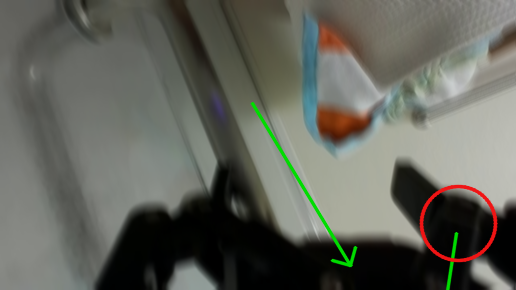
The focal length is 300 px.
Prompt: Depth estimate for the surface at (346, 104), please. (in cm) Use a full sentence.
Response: The surface at (346, 104) appears at a camera distance of 45.0 centimeters.

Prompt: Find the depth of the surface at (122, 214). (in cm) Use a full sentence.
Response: The estimated depth of the surface at (122, 214) from the camera is 20.4 centimeters.

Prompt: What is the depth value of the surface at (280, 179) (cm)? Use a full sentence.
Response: The z-distance from the camera to the surface at (280, 179) is 99.2 centimeters.

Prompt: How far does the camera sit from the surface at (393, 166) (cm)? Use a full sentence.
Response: From the viewpoint of this photo, the surface at (393, 166) is 94.6 centimeters away.

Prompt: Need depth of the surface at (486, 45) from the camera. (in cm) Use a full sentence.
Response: Looking through the camera, the surface at (486, 45) is about 37.9 centimeters away.

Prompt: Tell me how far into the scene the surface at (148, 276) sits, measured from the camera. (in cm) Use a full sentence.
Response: From the look of it, the surface at (148, 276) is 8.1 centimeters from the camera.

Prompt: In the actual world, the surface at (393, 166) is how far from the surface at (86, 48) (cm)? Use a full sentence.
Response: The surface at (393, 166) and the surface at (86, 48) are 93.2 centimeters apart.

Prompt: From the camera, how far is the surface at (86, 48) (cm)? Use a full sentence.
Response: Measured from the camera, the surface at (86, 48) is 20.5 centimeters away.

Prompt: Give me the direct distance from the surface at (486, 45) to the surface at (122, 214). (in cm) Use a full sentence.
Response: Measured point to point, the surface at (486, 45) and the surface at (122, 214) are 45.7 centimeters apart.

